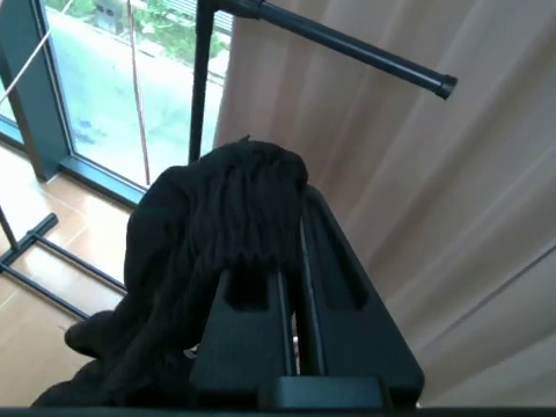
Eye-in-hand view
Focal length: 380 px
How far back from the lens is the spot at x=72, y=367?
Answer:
1126 mm
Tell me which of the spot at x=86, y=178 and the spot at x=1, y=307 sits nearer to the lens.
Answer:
the spot at x=1, y=307
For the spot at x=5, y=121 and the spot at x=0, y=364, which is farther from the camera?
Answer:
the spot at x=5, y=121
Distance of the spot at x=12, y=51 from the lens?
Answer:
1193 mm
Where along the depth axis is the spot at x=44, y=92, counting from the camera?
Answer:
1376 mm
